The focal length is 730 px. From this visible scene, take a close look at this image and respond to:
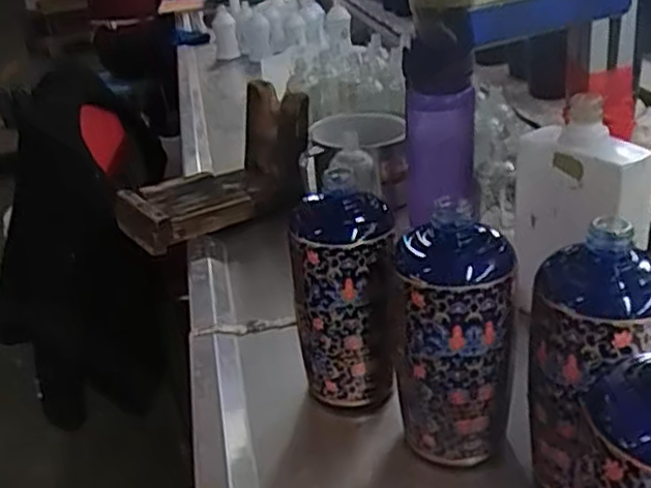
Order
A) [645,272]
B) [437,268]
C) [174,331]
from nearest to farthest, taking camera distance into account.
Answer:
1. [645,272]
2. [437,268]
3. [174,331]

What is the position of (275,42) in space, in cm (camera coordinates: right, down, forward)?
(-11.4, -46.2, 167.1)

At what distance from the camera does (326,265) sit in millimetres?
526

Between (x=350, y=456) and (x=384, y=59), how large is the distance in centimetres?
79.2

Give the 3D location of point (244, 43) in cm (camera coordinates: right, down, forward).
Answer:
(-19.0, -47.0, 170.8)

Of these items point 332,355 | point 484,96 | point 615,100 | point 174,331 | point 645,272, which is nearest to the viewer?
point 645,272

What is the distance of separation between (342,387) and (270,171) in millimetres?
427

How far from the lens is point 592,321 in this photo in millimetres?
414

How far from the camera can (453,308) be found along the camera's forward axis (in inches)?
18.13

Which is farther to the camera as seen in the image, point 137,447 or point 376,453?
point 137,447

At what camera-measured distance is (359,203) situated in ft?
1.78

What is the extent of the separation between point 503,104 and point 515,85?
325 millimetres

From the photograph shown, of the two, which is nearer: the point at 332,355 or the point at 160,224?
the point at 332,355

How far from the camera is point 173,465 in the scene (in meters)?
1.47

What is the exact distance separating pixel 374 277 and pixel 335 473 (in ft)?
0.55

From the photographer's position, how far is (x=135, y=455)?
1.51 m

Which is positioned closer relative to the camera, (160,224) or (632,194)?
(632,194)

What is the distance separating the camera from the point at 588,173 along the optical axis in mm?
577

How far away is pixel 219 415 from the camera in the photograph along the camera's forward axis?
2.307ft

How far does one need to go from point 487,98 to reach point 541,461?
21.32 inches

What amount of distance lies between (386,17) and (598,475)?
1.62 metres

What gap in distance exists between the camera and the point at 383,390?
1.922 feet

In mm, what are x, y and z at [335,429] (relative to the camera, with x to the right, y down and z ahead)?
(8, 151, 596)
